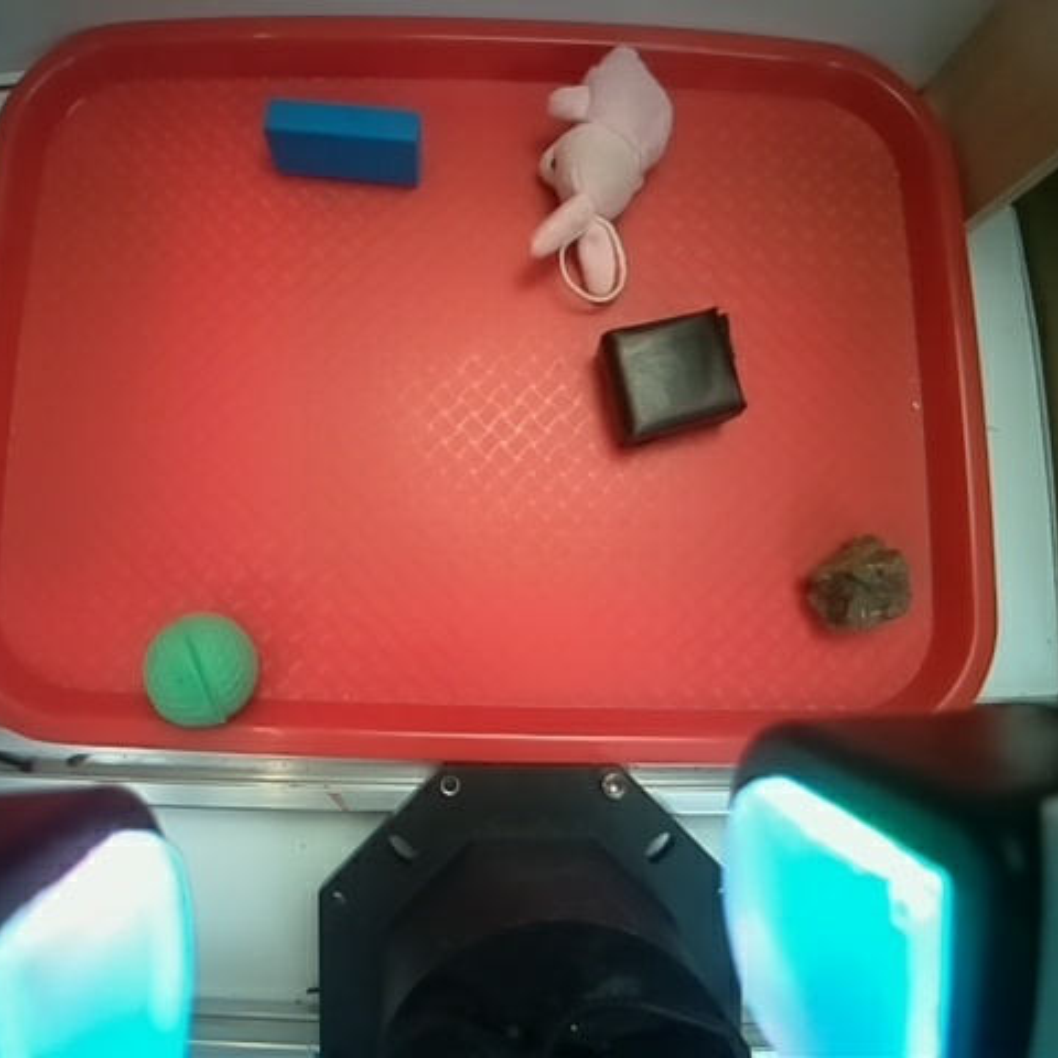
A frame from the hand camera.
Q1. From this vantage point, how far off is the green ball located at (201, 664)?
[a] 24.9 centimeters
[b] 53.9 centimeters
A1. [a]

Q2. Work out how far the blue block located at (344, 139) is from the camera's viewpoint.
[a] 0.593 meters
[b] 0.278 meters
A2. [b]

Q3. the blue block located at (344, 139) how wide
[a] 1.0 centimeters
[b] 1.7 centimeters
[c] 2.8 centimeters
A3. [c]

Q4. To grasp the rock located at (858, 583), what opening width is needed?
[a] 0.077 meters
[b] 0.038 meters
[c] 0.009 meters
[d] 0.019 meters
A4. [b]

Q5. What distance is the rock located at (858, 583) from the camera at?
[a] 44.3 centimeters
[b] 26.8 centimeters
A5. [b]

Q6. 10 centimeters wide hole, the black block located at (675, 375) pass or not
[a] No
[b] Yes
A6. [b]

